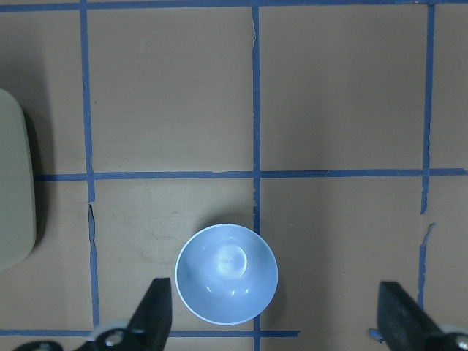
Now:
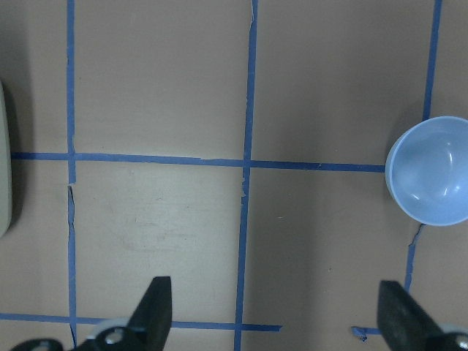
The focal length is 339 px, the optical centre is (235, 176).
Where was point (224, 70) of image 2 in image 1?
[231, 87]
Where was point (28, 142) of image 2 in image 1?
[49, 165]
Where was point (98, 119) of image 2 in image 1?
[114, 140]
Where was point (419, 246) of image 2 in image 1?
[430, 246]
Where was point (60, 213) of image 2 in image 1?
[81, 230]
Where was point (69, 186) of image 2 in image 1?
[89, 204]
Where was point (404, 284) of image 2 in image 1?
[416, 285]
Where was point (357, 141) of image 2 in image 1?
[362, 147]
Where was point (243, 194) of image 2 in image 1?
[255, 204]
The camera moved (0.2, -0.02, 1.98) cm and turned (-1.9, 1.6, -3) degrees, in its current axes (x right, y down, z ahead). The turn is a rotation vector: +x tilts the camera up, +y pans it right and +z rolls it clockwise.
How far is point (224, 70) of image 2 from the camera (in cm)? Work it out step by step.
Match in image 1: (231, 87)
Lens distortion: small
Corrected for the turn = (231, 87) rotated by (1.9, -1.6, 3) degrees = (226, 74)
Disparity in y = 74 - 70 = 4 px, too small to triangulate
Depth by eye ~ 45.3 cm
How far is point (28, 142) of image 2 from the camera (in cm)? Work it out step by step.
Match in image 1: (49, 165)
Lens distortion: small
Corrected for the turn = (49, 165) rotated by (1.9, -1.6, 3) degrees = (37, 143)
Disparity in x = 37 - 28 = 9 px, too small to triangulate
Depth by eye ~ 46.6 cm
